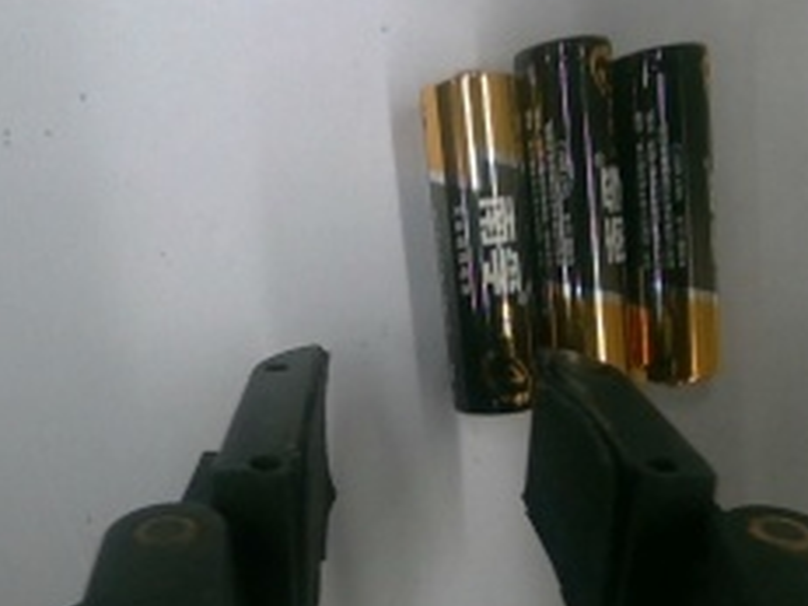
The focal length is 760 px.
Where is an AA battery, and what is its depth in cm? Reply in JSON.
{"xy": [568, 138], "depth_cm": 10.7}
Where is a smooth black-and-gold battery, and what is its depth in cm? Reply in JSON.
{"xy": [470, 124], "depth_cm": 10.9}
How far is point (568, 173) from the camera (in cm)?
10.8
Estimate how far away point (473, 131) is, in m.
0.109
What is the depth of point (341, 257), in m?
0.121
